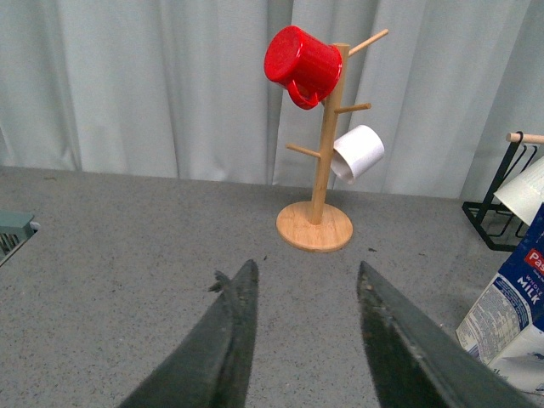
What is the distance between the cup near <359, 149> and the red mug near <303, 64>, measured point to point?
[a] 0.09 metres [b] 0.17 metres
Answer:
[b] 0.17 metres
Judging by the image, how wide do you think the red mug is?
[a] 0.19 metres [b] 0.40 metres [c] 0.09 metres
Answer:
[c] 0.09 metres
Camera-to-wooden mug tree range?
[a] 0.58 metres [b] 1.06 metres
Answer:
[a] 0.58 metres
